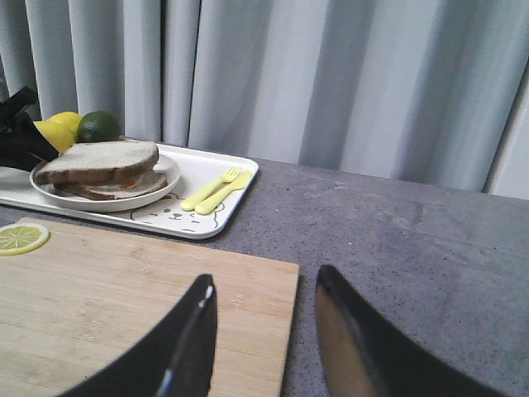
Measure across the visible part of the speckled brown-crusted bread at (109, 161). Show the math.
Physical span ≈ 14.6 cm
Opposite edges: (45, 165), (158, 158)
Span in the image = √((158 − 45)² + (165 − 158)²) = 113 px
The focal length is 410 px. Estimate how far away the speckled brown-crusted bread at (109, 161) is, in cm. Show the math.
Depth = focal length × physical span ÷ span in the image = 410 × 14.6 ÷ 113 = 53.0 cm
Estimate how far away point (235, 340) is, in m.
0.337
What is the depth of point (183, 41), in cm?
71.2
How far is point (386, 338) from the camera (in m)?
0.076
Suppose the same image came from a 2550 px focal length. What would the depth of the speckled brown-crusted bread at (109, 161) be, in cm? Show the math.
Depth = focal length × physical span ÷ span in the image = 2550 × 14.6 ÷ 113 = 329.5 cm
